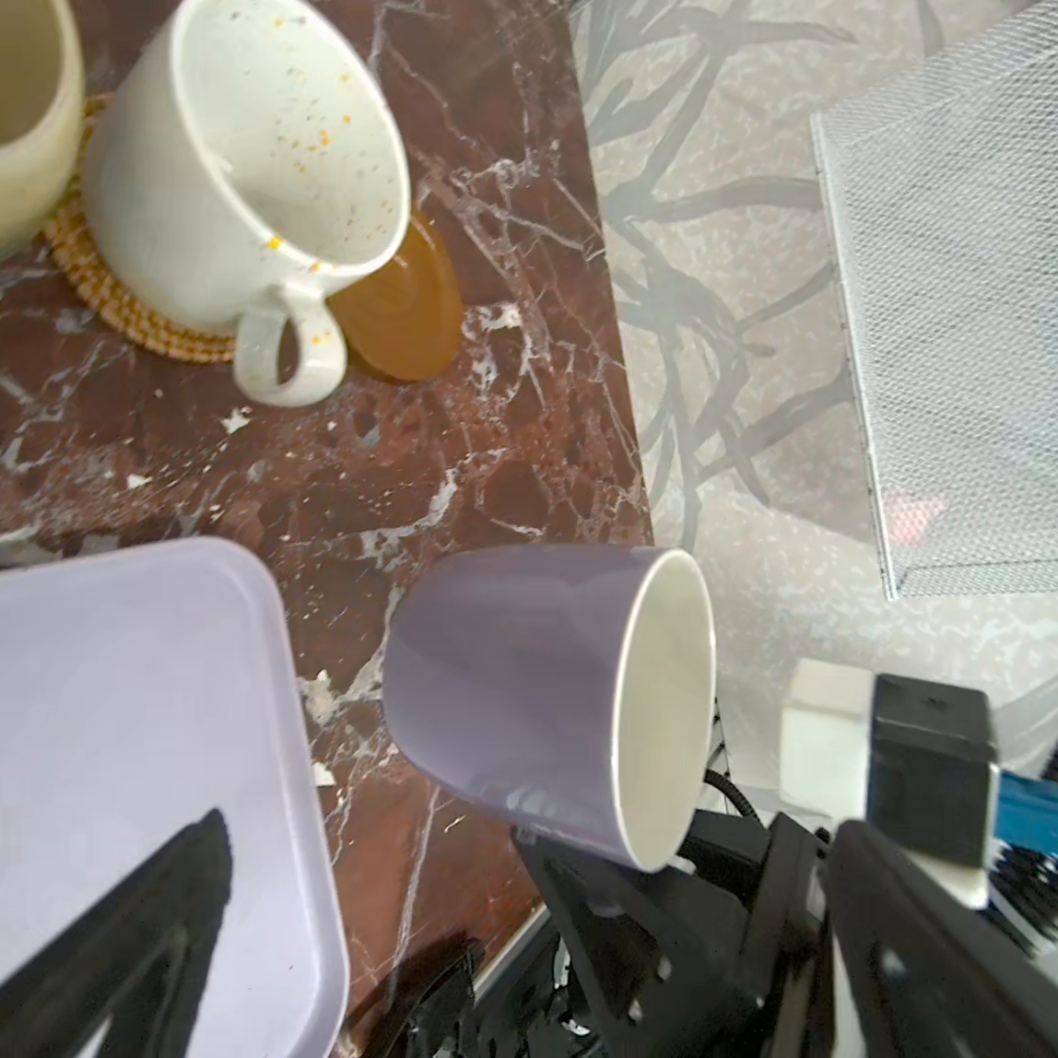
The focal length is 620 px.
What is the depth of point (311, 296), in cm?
22.1
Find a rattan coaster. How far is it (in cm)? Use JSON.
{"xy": [187, 346], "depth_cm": 26.8}
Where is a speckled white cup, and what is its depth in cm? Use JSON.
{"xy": [187, 207], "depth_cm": 19.5}
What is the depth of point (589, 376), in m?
0.549
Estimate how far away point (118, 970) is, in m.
0.070
